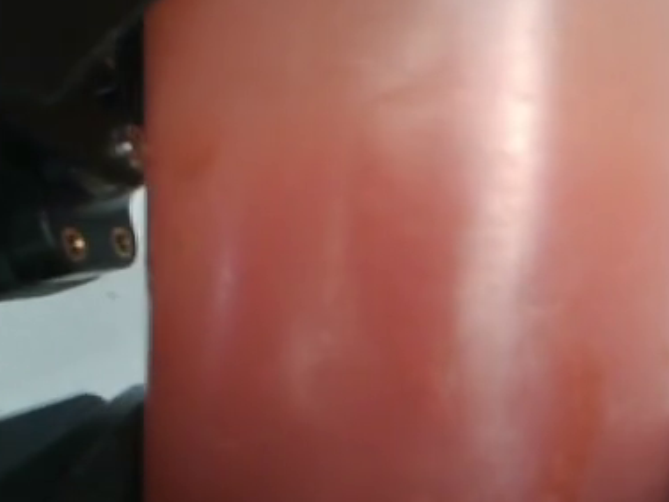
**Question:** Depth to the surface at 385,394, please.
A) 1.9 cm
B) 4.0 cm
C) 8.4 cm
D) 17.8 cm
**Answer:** C)

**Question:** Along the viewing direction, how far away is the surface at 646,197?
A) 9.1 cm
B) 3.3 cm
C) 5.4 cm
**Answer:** A)

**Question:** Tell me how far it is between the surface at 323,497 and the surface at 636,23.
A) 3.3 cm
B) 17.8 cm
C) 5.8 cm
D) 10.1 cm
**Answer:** C)

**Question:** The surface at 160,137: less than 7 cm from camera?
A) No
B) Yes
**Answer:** A)

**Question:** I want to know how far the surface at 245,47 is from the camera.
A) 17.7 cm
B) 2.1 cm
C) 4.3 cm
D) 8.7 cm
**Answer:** D)

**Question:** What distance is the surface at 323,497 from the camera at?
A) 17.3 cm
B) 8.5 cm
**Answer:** B)

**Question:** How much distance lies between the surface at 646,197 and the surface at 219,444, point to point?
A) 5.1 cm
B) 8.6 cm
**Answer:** A)

